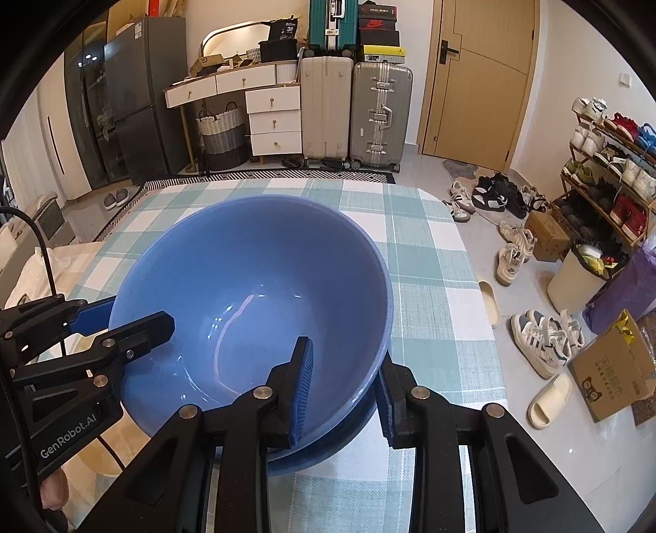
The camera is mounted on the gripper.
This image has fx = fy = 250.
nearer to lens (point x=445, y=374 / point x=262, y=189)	point x=445, y=374
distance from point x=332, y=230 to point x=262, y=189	41 cm
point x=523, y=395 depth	69 cm
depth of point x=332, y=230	17 cm
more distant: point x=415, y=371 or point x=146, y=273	point x=415, y=371
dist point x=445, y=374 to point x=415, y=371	4 cm
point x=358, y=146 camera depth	163 cm
